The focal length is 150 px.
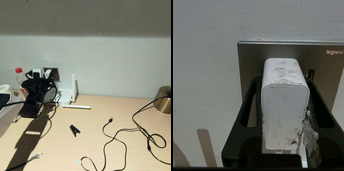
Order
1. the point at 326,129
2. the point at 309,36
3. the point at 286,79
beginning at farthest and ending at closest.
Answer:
1. the point at 309,36
2. the point at 286,79
3. the point at 326,129

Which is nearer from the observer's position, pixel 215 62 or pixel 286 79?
pixel 286 79

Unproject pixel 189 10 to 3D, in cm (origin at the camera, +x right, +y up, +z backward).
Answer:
(-5.2, 5.7, -12.0)

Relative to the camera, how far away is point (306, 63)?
12.0 cm

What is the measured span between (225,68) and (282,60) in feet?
0.173

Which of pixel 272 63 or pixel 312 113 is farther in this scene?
pixel 272 63

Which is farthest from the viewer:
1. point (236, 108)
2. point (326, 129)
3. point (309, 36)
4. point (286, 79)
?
point (236, 108)

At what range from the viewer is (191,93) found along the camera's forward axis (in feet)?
0.517

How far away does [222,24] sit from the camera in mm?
123

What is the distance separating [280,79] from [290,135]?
1.85 inches

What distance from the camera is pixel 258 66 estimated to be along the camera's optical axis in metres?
0.125

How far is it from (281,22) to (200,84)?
9.3 centimetres

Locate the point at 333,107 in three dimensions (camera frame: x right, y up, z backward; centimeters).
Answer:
(7.4, -2.1, -14.7)

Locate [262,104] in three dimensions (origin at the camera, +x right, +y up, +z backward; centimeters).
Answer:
(0.3, -1.2, -10.1)

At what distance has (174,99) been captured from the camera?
0.164 metres

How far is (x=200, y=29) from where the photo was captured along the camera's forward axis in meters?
0.126

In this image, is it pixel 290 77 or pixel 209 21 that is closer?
pixel 290 77

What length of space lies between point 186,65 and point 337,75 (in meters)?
0.131

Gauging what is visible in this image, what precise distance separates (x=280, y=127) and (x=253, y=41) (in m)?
0.069

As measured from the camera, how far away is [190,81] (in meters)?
0.152

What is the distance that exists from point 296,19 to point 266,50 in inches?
1.26

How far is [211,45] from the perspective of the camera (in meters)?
0.132

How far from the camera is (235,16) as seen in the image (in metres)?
0.119
